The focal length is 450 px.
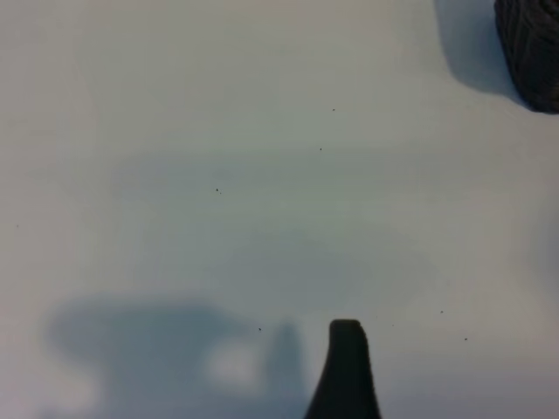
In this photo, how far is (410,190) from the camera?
0.345 metres

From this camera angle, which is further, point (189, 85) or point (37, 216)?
point (189, 85)

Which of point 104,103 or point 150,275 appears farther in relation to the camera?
point 104,103

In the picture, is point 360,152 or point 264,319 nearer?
point 264,319

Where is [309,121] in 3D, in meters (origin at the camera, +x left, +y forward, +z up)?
(-0.020, 0.375, 0.063)

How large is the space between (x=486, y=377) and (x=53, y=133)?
1.174 feet

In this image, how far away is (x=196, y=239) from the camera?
32.0 cm

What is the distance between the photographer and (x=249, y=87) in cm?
39.2

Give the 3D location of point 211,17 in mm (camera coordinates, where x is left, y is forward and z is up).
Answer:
(70, 435, 173)

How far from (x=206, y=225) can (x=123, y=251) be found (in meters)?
0.059

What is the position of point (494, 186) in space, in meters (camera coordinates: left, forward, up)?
(-0.161, 0.349, 0.009)

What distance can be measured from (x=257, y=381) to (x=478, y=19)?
1.279ft

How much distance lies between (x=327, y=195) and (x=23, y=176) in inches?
9.04

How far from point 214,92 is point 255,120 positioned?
0.154ft

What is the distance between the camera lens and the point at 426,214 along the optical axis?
0.335m

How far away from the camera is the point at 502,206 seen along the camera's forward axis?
0.340 metres

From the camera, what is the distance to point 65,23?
42.5cm

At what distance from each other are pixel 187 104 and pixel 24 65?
5.95 inches

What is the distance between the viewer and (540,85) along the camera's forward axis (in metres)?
0.372

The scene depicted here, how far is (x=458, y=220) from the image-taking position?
13.12 inches

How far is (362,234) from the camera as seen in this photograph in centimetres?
32.6
